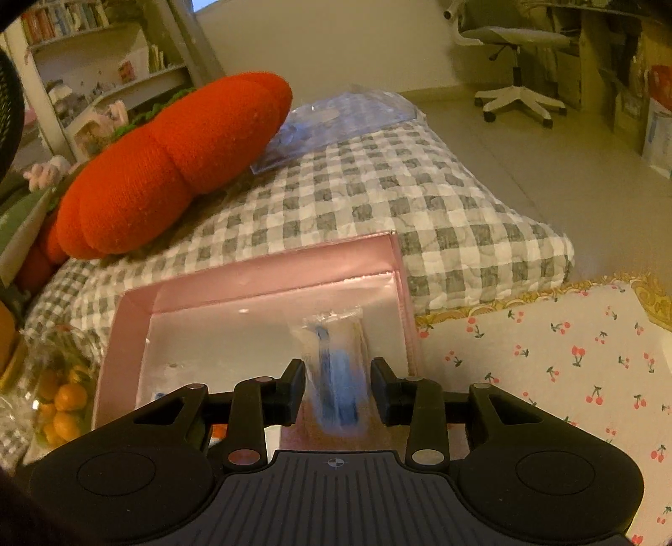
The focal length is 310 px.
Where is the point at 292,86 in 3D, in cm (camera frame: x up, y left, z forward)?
(129.8, 28.4, 168.3)

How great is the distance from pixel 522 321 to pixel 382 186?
6.48 inches

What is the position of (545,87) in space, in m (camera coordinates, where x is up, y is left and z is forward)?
(1.301, -1.341, 1.366)

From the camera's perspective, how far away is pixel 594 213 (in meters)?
0.747

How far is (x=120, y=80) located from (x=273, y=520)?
7.278 feet

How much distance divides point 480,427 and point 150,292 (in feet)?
0.900

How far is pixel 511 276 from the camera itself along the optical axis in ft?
0.755

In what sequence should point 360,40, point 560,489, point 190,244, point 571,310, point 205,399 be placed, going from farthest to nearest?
point 360,40 > point 190,244 > point 571,310 > point 205,399 > point 560,489

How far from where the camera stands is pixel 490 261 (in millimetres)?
228

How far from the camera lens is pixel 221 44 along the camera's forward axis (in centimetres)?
143.0

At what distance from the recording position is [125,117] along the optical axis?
0.558 meters

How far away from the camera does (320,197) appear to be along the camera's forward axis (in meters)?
0.276

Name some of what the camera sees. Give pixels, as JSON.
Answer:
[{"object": "clear blue-printed snack packet", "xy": [336, 369]}]

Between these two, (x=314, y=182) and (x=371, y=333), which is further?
(x=314, y=182)

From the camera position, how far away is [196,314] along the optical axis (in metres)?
0.263

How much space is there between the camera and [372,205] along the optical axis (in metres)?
0.254

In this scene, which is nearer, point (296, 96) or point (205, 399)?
point (205, 399)

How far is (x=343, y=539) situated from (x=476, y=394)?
60mm
